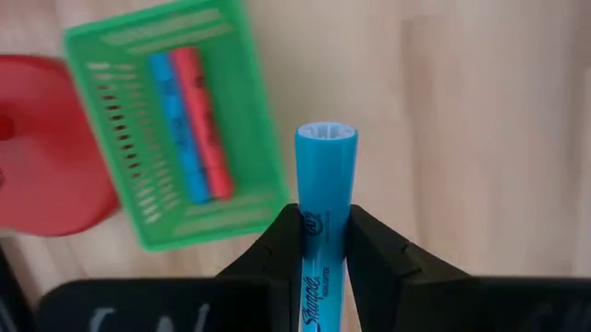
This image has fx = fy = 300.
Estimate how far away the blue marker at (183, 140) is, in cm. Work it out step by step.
Real size ≈ 11.7 cm
Opposite edges: (158, 53), (202, 202)
Apparent size = sqrt((202 - 158)^2 + (202 - 53)^2) = 155 px
Distance = focal length * real size / apparent size = 300 * 11.7 / 155 = 22.6 cm
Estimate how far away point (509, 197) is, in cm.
26.3
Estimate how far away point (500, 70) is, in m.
0.235
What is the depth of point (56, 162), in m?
0.230
